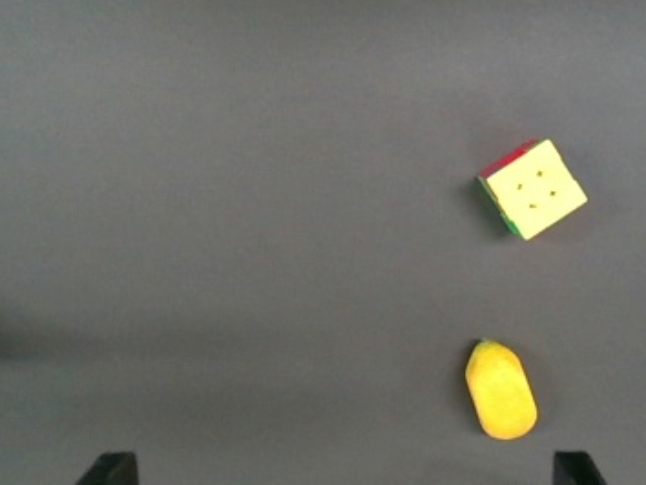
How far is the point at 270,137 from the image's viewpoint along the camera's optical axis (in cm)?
58.0

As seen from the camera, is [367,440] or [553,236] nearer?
[553,236]

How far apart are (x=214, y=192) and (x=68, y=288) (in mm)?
149

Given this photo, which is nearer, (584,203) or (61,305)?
(584,203)

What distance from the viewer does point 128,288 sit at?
0.607 meters

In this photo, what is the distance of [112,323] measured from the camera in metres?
0.613

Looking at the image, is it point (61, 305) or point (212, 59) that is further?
point (61, 305)

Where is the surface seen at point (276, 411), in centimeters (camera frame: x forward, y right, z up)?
(61.5, -3.9, -14.5)

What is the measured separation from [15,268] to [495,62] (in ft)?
1.424

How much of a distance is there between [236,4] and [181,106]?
0.093m

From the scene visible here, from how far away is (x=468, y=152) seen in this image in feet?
1.876

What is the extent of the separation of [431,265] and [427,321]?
49 millimetres

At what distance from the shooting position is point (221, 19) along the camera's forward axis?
56.9cm

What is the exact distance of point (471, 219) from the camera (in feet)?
1.903

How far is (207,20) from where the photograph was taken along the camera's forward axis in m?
0.570

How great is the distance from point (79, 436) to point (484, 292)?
0.371 meters

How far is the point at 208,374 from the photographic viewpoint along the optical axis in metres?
0.614

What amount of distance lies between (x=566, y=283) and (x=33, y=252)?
1.471 ft

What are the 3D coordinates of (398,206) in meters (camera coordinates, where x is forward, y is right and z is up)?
(0.582, 0.064, 0.030)

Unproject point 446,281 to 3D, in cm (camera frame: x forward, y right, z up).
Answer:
(58.9, 10.4, -3.3)

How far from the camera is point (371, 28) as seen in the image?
562mm
